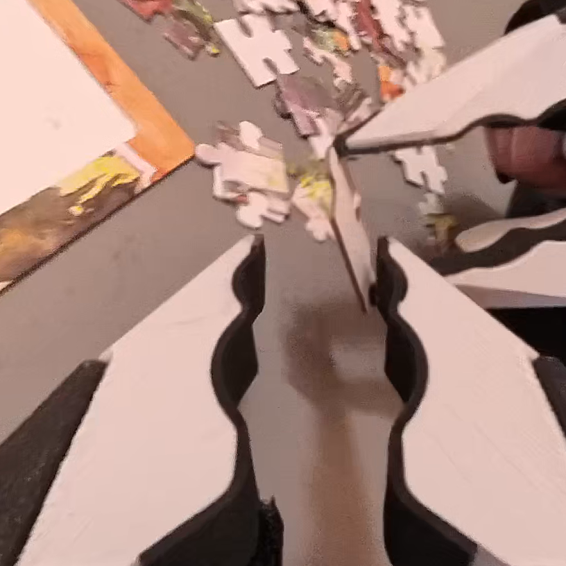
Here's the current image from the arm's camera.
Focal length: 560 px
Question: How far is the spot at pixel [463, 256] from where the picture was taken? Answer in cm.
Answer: 15.5 centimetres

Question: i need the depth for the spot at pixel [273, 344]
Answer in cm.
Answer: 19.8 centimetres

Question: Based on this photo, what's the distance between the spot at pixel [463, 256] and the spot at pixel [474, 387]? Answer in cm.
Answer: 7.8 centimetres

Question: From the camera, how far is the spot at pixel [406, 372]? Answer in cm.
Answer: 10.3 centimetres

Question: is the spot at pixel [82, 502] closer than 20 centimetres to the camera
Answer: yep

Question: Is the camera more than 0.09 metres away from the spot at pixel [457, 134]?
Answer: yep

